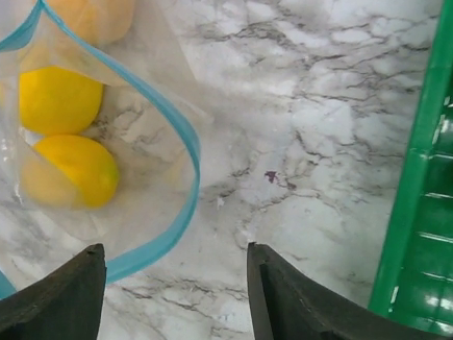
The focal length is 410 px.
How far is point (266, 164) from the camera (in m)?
0.31
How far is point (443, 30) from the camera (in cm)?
20.2
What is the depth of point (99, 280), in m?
0.14
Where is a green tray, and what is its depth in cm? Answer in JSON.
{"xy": [451, 271], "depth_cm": 26.7}
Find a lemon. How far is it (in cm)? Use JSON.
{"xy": [82, 159], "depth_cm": 31.2}
